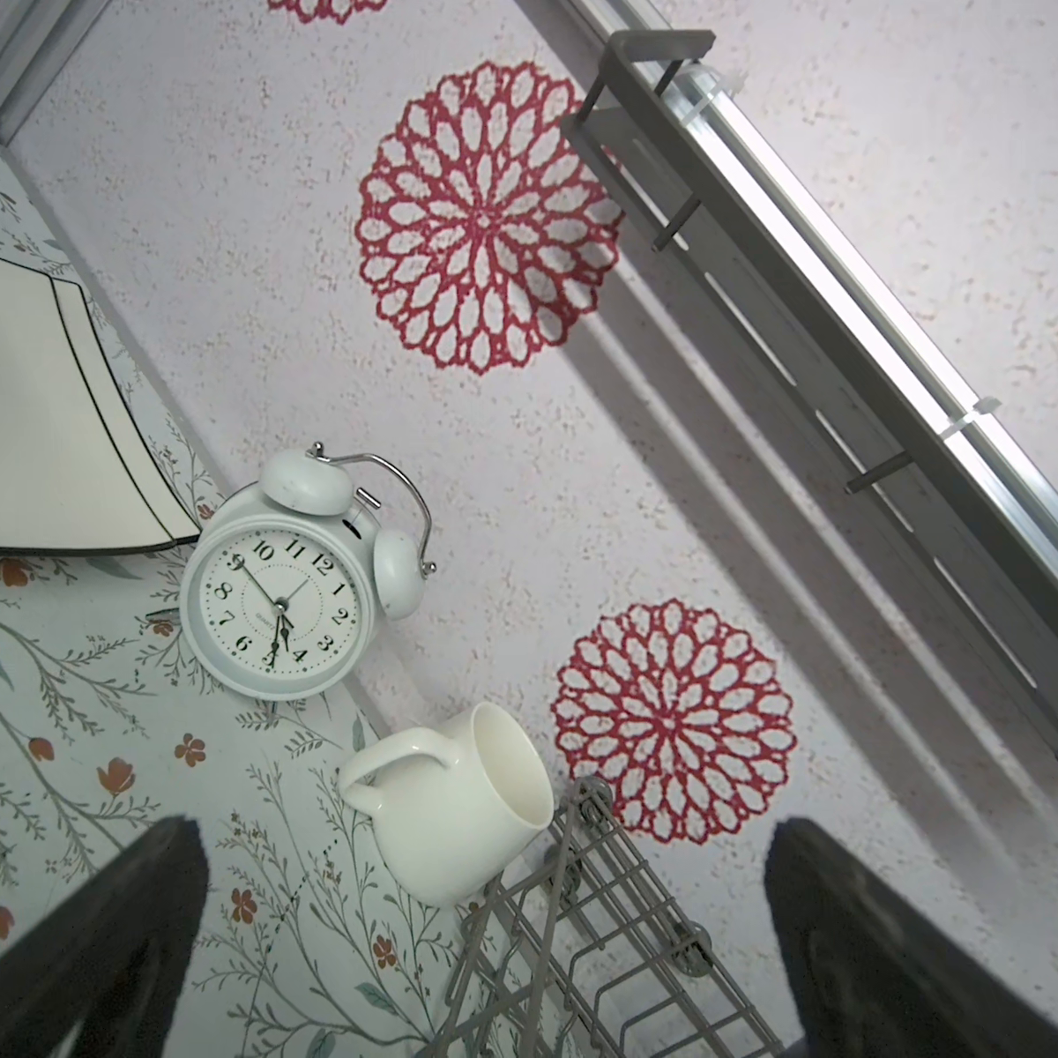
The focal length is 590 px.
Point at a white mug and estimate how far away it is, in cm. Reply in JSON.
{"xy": [456, 802], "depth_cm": 34.3}
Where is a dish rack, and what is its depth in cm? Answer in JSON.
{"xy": [585, 972], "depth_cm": 44.3}
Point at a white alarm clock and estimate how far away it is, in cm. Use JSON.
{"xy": [292, 575], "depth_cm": 32.3}
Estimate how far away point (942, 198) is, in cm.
36.4
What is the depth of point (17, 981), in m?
0.064
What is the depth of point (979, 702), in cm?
38.2
